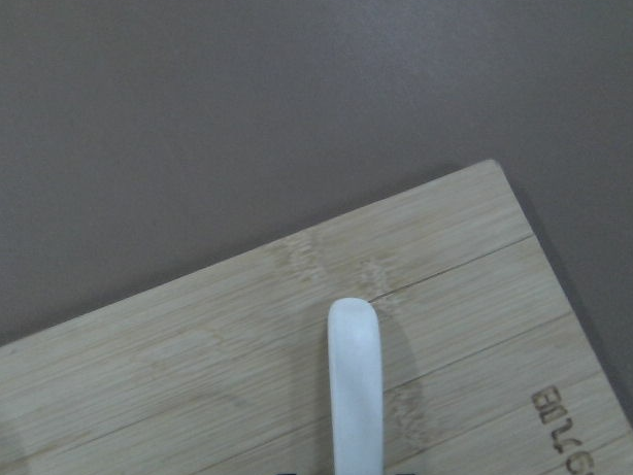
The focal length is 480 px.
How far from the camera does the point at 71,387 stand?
0.534 feet

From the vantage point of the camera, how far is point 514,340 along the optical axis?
17.2cm

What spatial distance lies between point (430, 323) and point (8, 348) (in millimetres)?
148

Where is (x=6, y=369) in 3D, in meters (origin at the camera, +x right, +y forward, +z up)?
(-0.107, 0.163, -0.045)

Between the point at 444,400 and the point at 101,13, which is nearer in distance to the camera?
the point at 444,400

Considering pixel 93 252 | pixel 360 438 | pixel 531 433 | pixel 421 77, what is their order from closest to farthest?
pixel 360 438, pixel 531 433, pixel 93 252, pixel 421 77

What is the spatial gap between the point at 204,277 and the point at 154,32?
0.377 ft

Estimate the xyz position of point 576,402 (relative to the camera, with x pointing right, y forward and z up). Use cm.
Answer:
(9.1, 16.8, -5.8)

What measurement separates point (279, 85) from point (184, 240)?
78 millimetres

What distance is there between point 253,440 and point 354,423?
0.126 feet

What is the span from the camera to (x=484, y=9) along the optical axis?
0.219 meters

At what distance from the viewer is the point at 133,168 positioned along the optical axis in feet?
0.643

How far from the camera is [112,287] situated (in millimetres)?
185

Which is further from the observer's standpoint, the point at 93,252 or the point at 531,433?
the point at 93,252

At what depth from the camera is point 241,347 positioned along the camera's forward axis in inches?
6.61

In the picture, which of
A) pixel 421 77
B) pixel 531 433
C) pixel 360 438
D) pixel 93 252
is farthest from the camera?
pixel 421 77

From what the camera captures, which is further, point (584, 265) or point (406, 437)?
point (584, 265)

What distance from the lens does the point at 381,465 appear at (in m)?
0.145

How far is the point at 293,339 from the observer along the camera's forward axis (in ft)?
0.555

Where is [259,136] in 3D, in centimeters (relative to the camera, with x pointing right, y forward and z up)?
(-2.4, 20.1, 4.2)

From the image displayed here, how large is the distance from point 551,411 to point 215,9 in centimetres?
21.1

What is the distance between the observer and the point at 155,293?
0.171 metres

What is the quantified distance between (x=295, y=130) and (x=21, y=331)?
13.3cm
